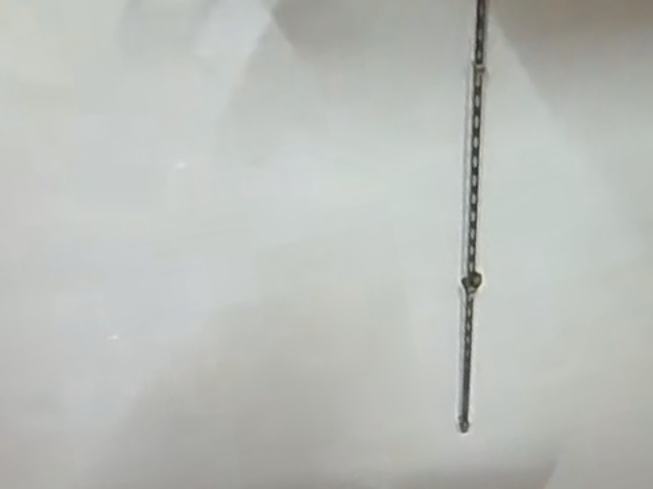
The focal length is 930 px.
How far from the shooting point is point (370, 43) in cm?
90.2

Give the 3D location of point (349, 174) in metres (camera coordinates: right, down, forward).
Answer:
(0.026, -0.076, 1.013)

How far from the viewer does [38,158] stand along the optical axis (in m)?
1.002

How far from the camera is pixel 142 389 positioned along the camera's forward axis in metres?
1.243

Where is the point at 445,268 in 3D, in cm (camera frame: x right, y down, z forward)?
(14.3, 2.9, 110.0)

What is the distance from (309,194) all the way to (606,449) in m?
0.717

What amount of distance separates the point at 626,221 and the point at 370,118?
20.40 inches

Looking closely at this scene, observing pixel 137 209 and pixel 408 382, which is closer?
pixel 137 209

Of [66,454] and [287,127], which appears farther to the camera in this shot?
[66,454]

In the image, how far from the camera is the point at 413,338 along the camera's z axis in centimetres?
120.0

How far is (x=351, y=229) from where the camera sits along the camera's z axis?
42.37 inches

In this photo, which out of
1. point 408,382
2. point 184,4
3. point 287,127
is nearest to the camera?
point 184,4

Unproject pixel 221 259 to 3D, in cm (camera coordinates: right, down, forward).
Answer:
(-12.1, 1.8, 111.4)

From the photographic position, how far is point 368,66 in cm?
91.6

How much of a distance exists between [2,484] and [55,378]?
207mm

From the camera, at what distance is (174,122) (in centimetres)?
96.0

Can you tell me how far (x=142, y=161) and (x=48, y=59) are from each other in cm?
14.0

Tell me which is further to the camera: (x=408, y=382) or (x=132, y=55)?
(x=408, y=382)

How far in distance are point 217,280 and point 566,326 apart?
0.553m

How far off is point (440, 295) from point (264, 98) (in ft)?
1.146

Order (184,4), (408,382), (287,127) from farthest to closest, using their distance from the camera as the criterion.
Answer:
(408,382) → (287,127) → (184,4)

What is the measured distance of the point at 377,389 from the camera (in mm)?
1293

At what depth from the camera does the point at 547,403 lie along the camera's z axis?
143.1cm
